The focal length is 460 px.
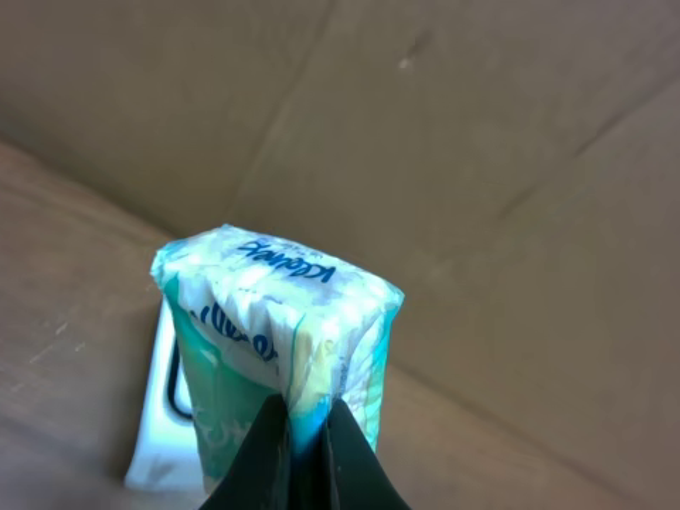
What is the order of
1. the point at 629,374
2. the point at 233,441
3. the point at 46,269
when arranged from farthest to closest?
the point at 629,374 → the point at 46,269 → the point at 233,441

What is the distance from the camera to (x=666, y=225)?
9.84 inches

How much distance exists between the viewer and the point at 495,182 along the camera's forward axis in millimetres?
261

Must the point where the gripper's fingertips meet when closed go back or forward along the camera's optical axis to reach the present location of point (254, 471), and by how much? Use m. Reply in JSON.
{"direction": "back", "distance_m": 0.031}

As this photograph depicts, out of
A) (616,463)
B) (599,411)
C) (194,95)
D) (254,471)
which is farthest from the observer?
(616,463)

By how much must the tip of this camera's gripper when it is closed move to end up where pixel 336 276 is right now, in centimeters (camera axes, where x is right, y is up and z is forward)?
(0.3, 3.0, 0.3)

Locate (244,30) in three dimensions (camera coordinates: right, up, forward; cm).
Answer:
(-5.1, 12.0, 24.3)

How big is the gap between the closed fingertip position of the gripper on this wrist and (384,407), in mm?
293

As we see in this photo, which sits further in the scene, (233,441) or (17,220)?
(17,220)

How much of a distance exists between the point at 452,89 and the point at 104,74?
21.9cm

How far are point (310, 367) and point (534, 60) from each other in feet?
0.641

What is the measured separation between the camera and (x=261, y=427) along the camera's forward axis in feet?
0.254

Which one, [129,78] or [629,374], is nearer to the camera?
[129,78]

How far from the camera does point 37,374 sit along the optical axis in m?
0.270

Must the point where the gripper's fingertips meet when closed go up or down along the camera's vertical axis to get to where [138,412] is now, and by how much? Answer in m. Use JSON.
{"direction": "down", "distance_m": 0.066}

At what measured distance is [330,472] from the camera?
6.7 centimetres

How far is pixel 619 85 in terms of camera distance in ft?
0.690

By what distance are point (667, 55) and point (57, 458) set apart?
1.192ft

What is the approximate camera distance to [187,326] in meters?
0.103

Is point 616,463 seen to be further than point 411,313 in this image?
Yes

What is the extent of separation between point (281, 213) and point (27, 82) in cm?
20.2

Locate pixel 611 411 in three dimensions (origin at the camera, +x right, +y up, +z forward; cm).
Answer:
(21.5, -12.4, 37.1)

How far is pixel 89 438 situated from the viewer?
26.6cm

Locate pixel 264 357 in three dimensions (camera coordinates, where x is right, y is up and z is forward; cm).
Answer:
(-1.5, -2.0, 9.0)

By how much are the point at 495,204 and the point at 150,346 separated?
0.798ft

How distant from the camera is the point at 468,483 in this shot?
0.370 metres

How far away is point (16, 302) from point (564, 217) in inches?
13.40
